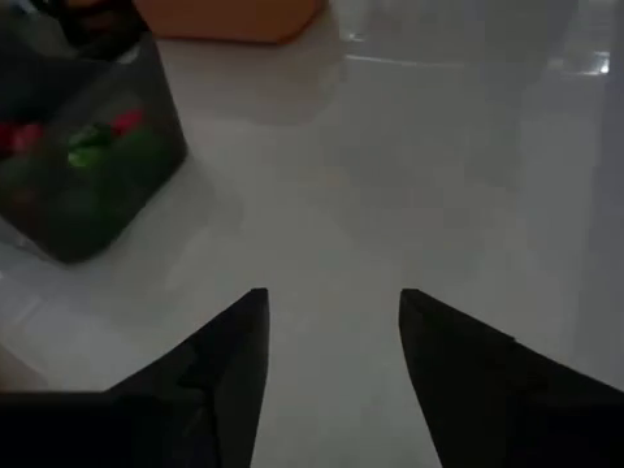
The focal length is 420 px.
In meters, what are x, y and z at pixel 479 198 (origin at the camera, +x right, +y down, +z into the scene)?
(0.100, -0.021, 0.254)

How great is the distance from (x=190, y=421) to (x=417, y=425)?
15.6 cm

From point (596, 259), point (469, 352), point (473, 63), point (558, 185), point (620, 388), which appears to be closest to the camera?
point (469, 352)

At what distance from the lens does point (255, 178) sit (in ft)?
0.97

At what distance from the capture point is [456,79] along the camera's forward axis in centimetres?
33.0

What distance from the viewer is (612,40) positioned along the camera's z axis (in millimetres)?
325

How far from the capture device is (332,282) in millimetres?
233

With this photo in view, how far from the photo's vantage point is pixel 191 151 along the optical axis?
32.8cm

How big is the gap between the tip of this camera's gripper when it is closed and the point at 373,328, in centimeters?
10.9

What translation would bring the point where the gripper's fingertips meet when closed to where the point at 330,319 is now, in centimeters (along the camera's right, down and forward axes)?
(0.3, 2.4, 10.9)

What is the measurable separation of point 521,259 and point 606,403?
195mm

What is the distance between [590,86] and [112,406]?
0.36 m

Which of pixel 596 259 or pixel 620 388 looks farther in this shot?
pixel 596 259

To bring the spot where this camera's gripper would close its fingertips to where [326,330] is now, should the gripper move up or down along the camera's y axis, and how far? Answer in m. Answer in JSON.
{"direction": "down", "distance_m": 0.029}

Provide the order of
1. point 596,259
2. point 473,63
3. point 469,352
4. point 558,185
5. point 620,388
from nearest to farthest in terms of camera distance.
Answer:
1. point 469,352
2. point 620,388
3. point 596,259
4. point 558,185
5. point 473,63

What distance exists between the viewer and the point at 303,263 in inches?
9.62

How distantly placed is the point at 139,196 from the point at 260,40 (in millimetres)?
212

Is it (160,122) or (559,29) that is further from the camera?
(559,29)

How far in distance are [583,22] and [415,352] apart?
38.0 centimetres

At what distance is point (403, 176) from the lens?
0.28 meters

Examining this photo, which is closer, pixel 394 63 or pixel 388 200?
pixel 388 200

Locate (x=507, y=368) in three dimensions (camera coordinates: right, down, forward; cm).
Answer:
(3.1, 2.1, 6.6)

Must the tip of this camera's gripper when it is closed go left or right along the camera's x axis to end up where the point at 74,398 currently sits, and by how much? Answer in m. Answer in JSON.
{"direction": "left", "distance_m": 0.027}

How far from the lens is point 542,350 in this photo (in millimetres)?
193

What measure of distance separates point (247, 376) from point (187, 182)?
9.75 inches

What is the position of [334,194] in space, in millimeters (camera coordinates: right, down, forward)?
(15, -26, 275)

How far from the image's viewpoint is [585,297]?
20.6cm
